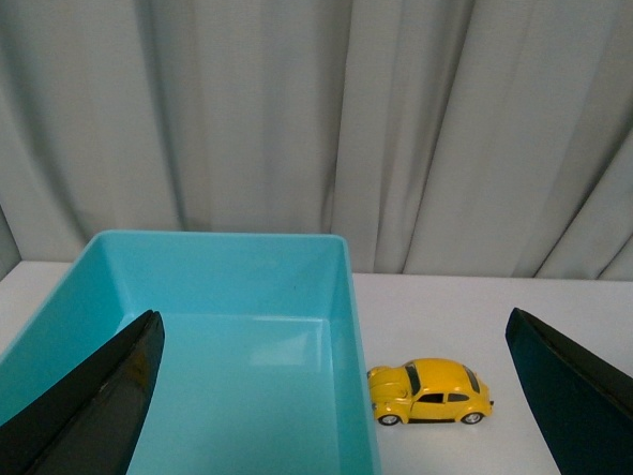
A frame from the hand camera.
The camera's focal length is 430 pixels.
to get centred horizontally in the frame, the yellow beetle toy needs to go left.
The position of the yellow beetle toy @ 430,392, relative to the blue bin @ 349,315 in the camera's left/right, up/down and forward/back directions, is 7 cm to the right, 6 cm down and 1 cm forward.
